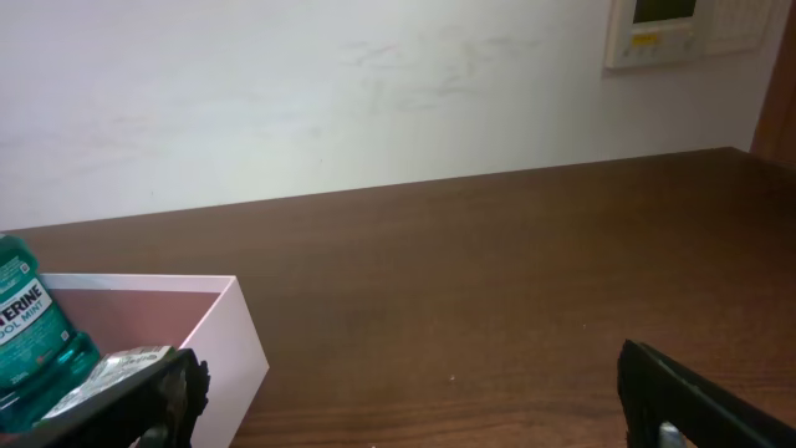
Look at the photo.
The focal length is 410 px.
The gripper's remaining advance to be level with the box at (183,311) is 18 cm.
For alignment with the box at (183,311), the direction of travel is left.
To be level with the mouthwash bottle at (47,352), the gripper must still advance 16 cm.
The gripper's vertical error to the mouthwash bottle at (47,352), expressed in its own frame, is 14 cm down.
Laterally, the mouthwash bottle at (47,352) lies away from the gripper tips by 26 cm to the left.
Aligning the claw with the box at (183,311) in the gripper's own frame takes 16 cm to the left and 12 cm down.
